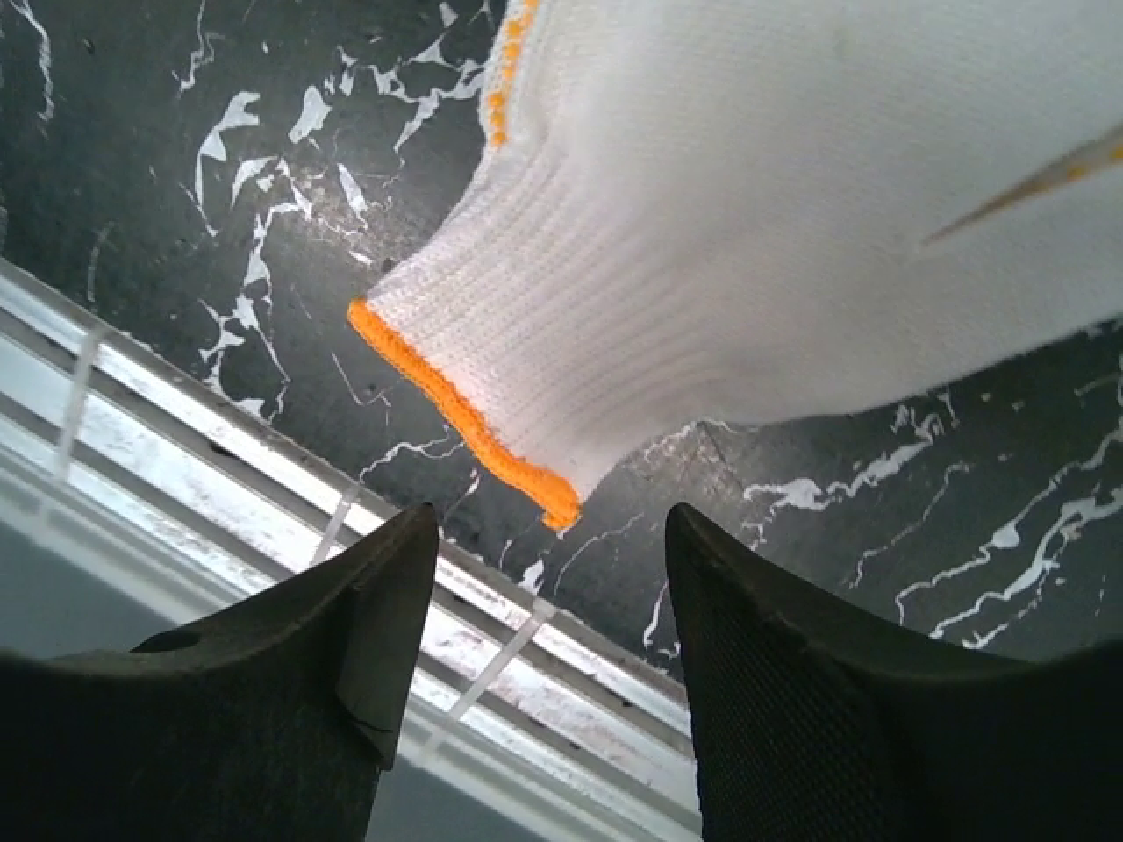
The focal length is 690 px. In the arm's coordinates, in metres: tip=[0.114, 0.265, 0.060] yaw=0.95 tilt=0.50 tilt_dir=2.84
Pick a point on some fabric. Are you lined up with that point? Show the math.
Fabric: at (758, 211)
Going straight down, the gripper lands at: (572, 462)
Gap right in the image ≈ 0.040 m
Gap up in the image ≈ 0.062 m
Image right, in the arm's axes = (cos(yaw), sin(yaw)) = (cos(0.95), sin(0.95)) = (0.582, 0.813)
Image up, in the arm's axes = (-sin(yaw), cos(yaw)) = (-0.813, 0.582)
Move = gap right × image right + gap up × image up = 0.040 × (0.582, 0.813) + 0.062 × (-0.813, 0.582) = (-0.027, 0.069) m
Target = tip + move = (0.114, 0.265) + (-0.027, 0.069) = (0.087, 0.334) m
Length of the move = √((-0.027)² + 0.069²) = 0.074 m
Lined up (within 0.02 m)? 0.074 ≥ 0.02, so no
